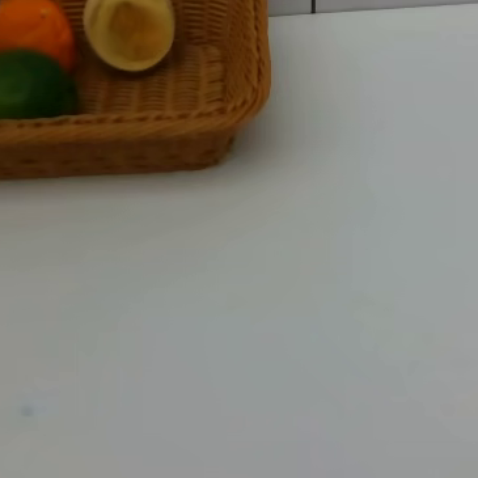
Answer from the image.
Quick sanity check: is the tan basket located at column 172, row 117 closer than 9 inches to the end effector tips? no
